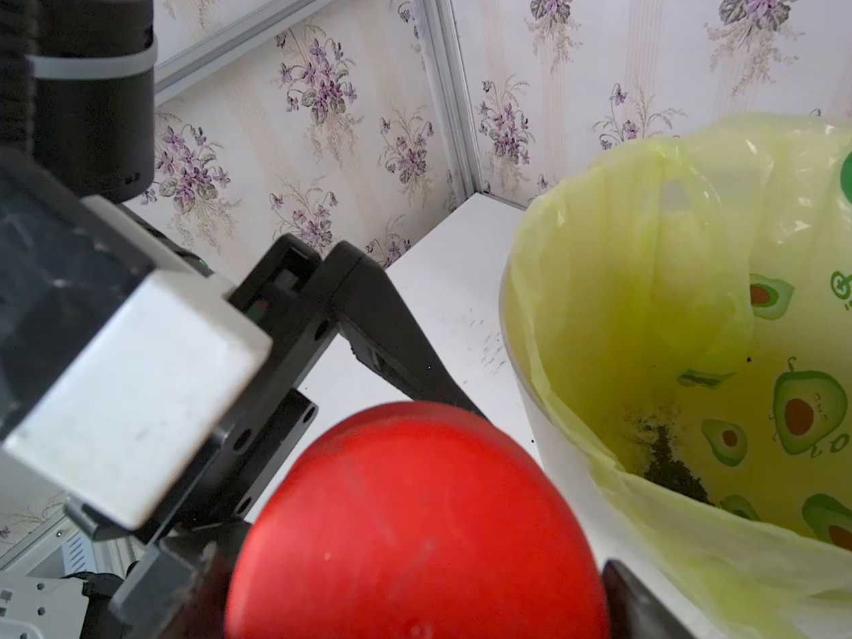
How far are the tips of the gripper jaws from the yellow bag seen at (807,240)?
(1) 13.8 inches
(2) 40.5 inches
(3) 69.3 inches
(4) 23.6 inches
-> (1)
